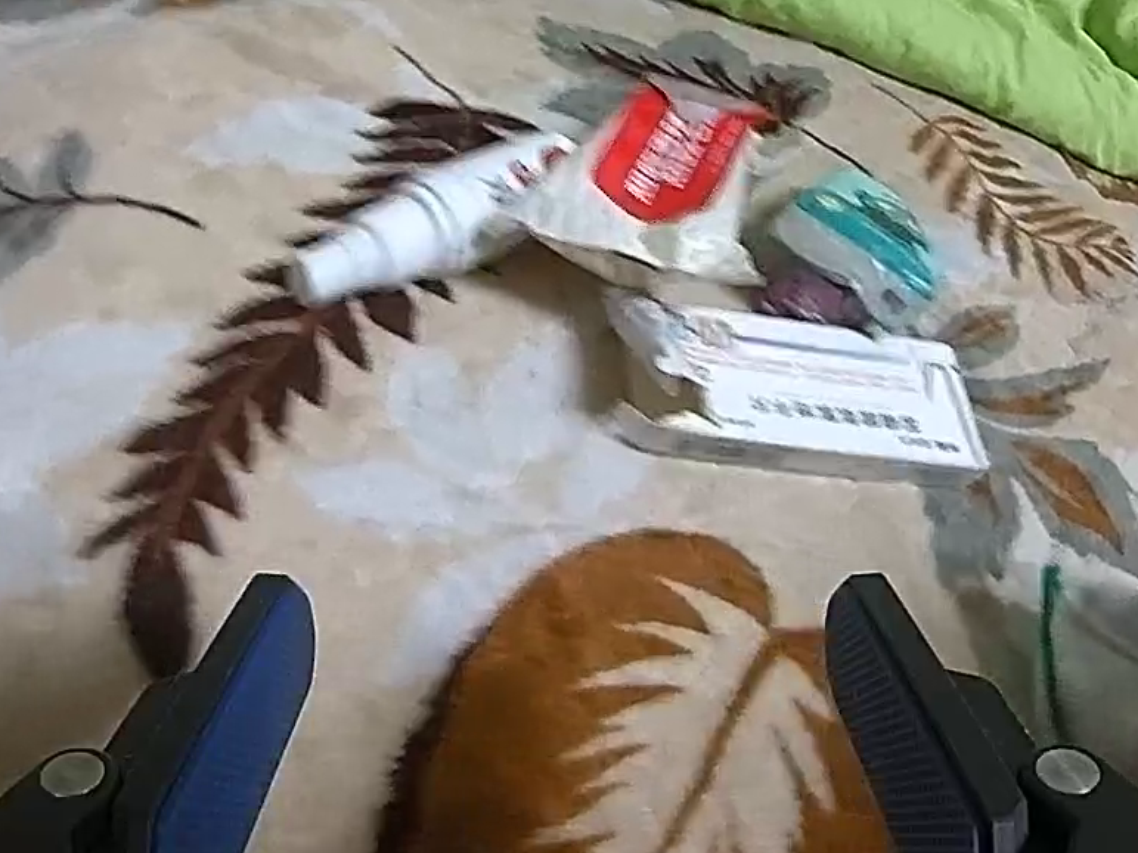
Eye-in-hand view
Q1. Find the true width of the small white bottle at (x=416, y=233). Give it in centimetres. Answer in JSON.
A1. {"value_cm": 3.0}

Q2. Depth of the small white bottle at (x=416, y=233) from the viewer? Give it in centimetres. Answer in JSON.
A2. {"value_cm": 23.9}

